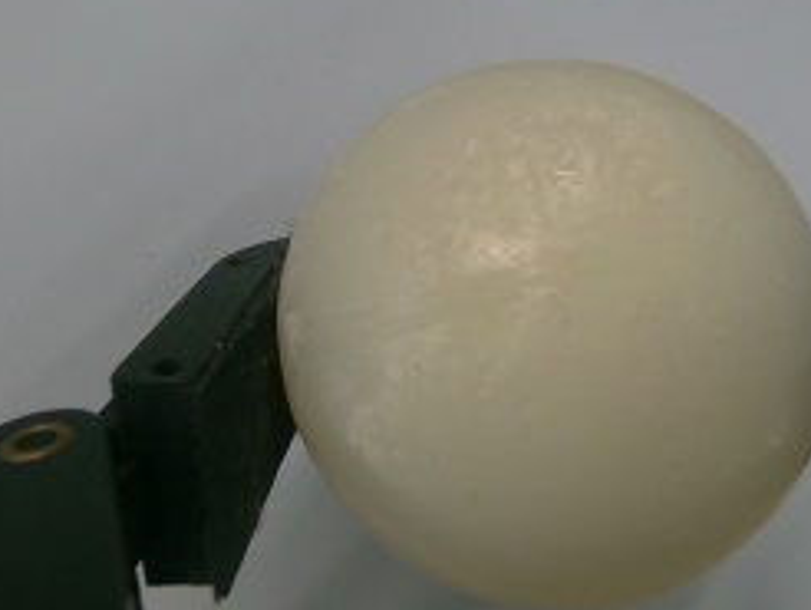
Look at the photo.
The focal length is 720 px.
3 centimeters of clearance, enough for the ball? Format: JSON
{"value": false}

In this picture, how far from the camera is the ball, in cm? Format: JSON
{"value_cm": 6.7}

